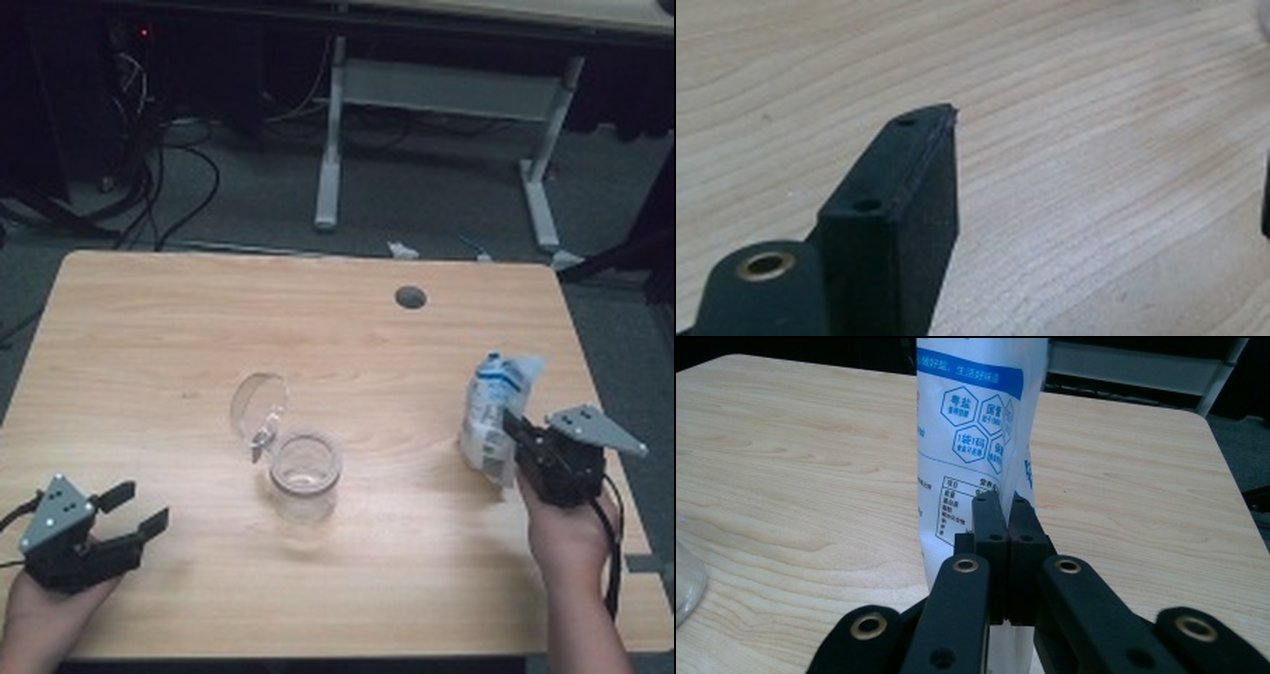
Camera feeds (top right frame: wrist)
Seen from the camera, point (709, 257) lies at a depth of 0.156 m.
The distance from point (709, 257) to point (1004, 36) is 0.115 m.
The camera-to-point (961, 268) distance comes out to 0.154 m.
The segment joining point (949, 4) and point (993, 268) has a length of 0.112 m.
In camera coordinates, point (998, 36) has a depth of 0.215 m.
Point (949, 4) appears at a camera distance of 0.227 m.
